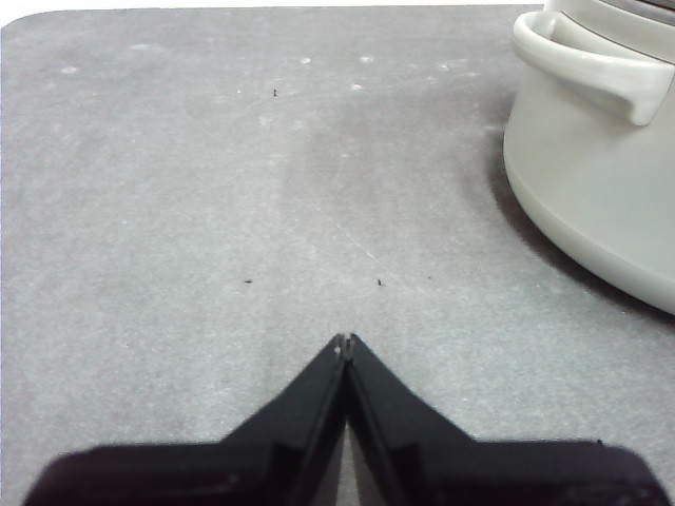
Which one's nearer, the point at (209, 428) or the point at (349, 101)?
point at (209, 428)
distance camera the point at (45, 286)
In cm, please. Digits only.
25.3
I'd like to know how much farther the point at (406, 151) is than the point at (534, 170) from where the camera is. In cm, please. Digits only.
10.2
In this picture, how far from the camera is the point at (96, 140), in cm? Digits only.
36.7
